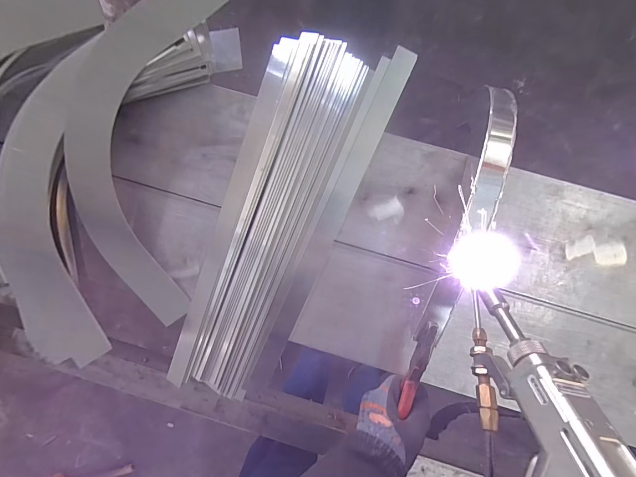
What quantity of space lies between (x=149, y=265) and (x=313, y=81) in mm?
321

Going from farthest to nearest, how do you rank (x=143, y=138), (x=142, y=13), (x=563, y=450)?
(x=143, y=138) → (x=142, y=13) → (x=563, y=450)

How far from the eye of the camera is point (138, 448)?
1.19m

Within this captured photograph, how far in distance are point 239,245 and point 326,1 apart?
0.99m

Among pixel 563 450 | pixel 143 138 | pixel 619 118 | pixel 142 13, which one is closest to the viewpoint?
pixel 563 450

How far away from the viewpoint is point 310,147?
0.40 m

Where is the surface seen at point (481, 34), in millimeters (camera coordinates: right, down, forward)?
(515, -639, 976)

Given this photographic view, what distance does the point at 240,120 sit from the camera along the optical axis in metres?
0.41

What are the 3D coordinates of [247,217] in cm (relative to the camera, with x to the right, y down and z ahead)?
(-9.2, -2.7, 41.3)

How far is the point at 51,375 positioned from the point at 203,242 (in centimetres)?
119.5

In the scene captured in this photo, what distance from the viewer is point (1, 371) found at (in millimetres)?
1194

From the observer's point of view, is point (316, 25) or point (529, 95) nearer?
point (529, 95)

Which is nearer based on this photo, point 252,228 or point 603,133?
point 252,228

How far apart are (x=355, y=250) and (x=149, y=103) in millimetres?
339

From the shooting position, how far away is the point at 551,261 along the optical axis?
38.1cm

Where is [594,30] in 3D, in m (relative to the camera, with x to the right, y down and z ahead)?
(0.840, -0.631, 0.931)

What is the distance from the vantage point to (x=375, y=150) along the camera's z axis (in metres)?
0.40

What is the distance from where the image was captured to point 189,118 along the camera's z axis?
16.80 inches

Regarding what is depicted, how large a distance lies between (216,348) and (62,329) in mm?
188

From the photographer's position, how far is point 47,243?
1.360 ft

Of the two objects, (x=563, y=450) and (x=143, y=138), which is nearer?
(x=563, y=450)

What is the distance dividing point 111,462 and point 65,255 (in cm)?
120.6

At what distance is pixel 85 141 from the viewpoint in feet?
1.26
